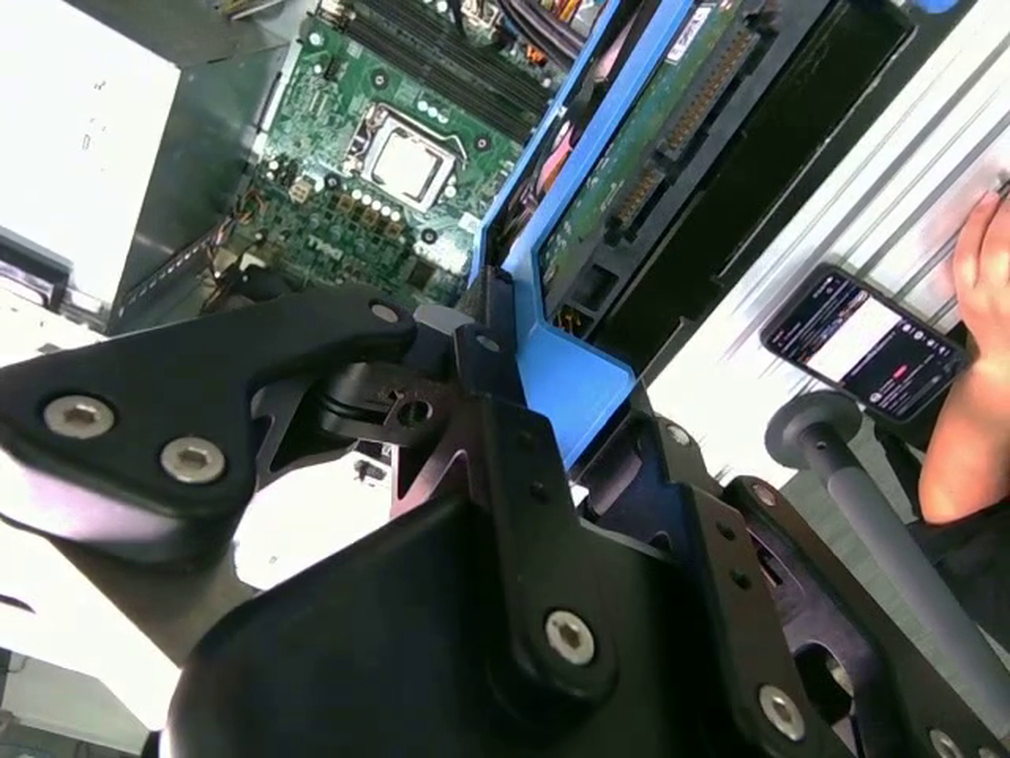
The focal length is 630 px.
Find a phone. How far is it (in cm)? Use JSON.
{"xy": [837, 330], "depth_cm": 48.3}
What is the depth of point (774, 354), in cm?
49.5
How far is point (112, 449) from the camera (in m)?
0.063
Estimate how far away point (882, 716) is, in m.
0.083
